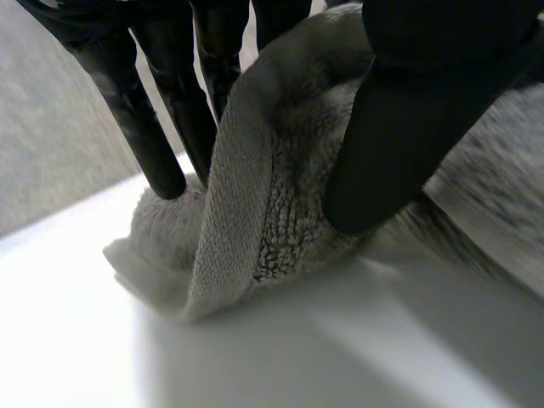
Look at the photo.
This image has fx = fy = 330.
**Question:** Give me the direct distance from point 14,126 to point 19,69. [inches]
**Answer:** 3.2 in

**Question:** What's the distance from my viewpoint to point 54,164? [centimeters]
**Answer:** 50.5 cm

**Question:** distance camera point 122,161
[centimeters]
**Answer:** 55.7 cm

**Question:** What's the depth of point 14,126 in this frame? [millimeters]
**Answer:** 472 mm

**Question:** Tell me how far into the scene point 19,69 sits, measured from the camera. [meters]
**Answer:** 0.467 m

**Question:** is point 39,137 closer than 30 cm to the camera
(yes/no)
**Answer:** no

